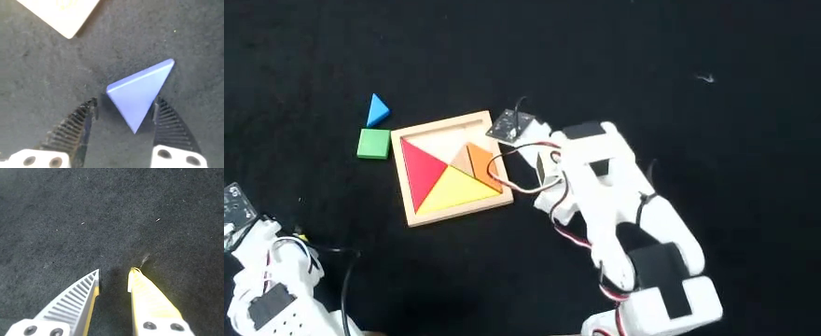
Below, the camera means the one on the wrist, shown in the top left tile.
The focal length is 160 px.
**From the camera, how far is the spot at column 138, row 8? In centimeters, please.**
9.1

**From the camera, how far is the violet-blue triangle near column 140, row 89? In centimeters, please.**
10.9

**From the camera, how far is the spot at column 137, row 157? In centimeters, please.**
15.2

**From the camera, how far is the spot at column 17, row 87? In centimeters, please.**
12.1

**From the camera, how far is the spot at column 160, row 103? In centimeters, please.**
10.9

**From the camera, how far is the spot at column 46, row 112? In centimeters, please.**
13.1

